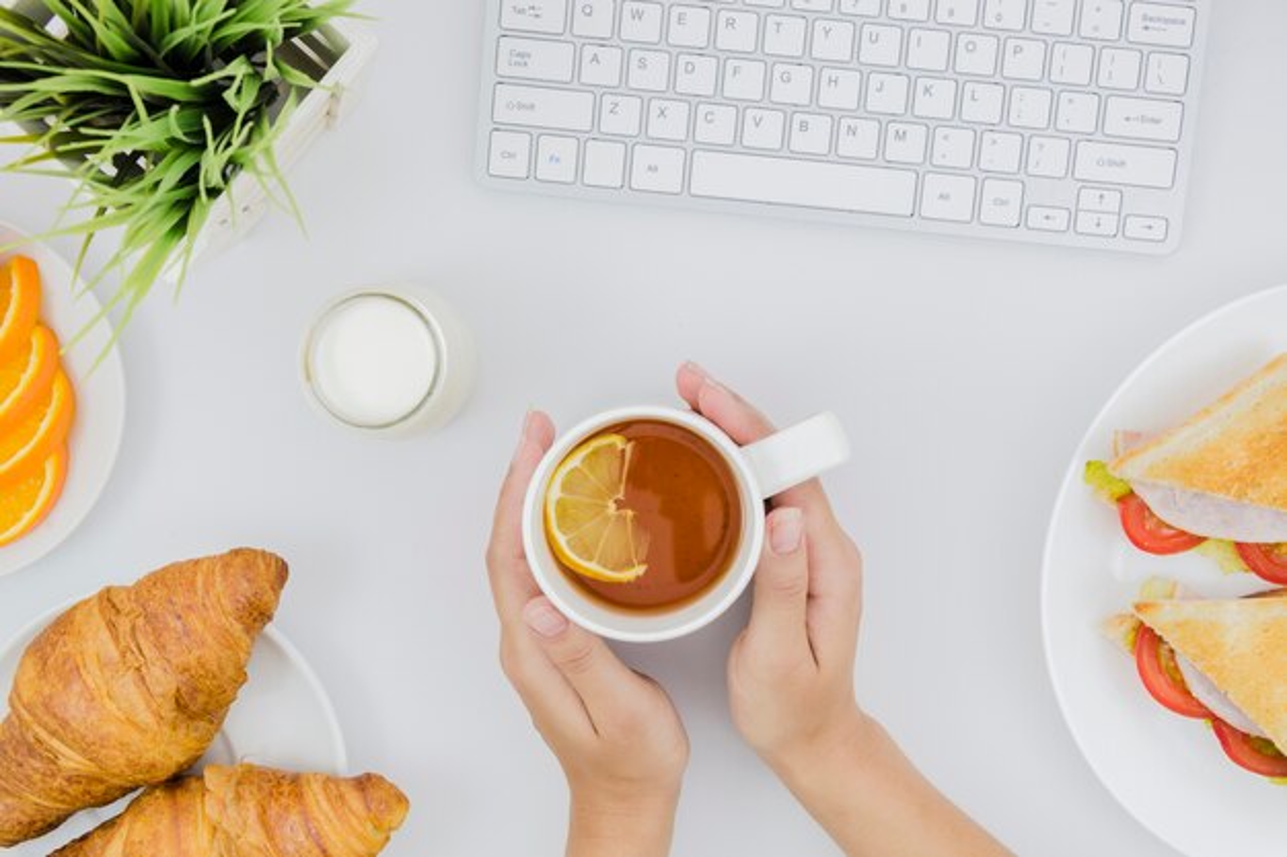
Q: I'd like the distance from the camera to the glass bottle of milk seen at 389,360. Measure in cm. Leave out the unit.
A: 71.5
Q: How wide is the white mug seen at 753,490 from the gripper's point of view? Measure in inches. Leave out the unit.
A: 3.0
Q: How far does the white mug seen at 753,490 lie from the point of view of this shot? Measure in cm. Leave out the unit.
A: 64.9
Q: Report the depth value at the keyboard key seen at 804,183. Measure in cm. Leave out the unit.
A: 73.8
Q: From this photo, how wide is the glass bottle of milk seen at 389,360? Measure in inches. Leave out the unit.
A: 2.5
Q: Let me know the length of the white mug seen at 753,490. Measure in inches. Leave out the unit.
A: 4.6
